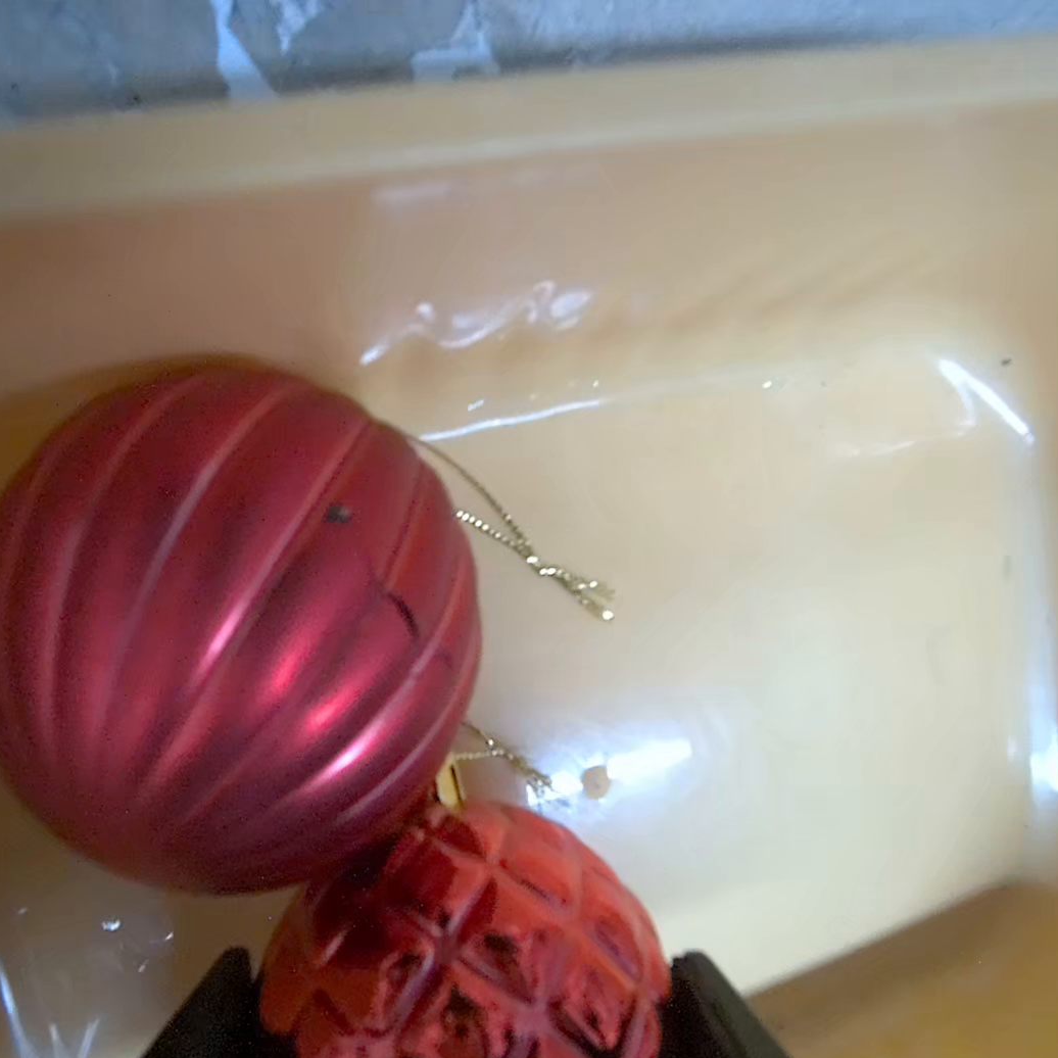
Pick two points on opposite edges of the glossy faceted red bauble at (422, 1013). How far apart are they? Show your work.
Physical span ≈ 4.7 cm
Edge pixels: (260, 1013), (665, 1013)
Span in the image = 665 - 260 = 405 px
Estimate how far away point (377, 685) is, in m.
0.071
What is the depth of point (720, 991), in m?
0.084
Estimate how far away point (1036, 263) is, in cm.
11.4
